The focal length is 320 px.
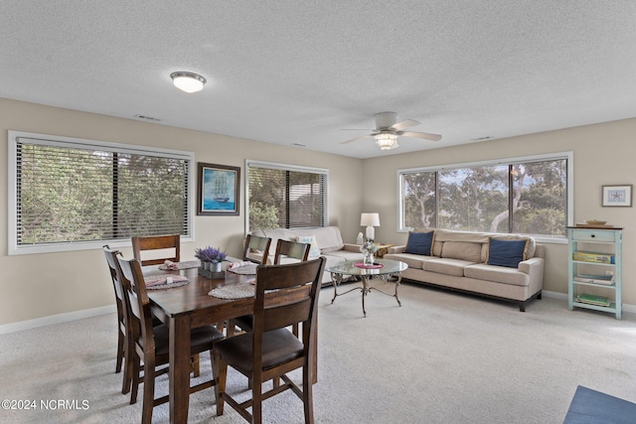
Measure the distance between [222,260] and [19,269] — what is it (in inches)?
102

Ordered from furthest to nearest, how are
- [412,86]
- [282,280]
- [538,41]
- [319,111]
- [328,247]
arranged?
[328,247]
[319,111]
[412,86]
[538,41]
[282,280]

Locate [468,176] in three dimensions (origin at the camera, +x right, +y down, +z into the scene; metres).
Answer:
(2.61, -0.62, 5.52)

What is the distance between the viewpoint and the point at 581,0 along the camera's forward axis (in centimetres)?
170

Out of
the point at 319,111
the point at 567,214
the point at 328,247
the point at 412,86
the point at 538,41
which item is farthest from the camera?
the point at 328,247

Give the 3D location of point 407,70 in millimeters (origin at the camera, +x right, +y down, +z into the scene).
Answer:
(725, -1138, 2568)

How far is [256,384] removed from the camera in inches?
64.2

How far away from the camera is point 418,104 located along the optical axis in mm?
3363

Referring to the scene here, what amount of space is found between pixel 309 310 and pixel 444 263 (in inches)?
139

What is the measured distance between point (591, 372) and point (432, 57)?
2.71m

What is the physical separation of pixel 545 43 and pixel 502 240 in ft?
10.6

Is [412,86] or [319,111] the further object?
[319,111]

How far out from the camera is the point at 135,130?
4023 millimetres

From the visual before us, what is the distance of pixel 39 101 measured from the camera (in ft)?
10.9

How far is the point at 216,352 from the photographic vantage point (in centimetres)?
192

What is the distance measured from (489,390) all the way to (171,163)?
4.30m

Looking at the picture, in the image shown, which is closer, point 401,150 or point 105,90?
point 105,90

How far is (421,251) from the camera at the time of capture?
5523mm

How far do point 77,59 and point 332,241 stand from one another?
4.52 meters

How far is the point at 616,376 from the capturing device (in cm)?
242

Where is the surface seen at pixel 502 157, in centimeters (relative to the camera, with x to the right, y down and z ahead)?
(289, -86, 500)

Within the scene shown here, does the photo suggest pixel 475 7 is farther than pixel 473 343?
No

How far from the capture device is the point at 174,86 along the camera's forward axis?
9.62 feet
